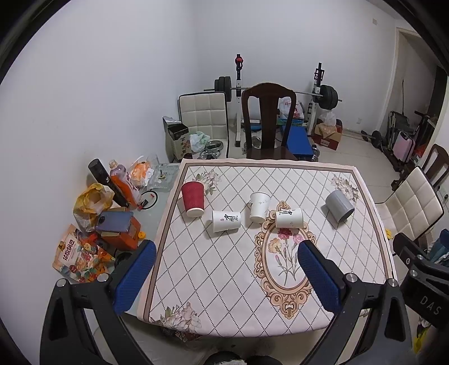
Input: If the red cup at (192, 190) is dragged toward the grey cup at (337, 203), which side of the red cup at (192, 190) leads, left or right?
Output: right
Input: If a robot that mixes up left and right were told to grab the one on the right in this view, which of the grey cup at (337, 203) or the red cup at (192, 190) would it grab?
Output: the red cup
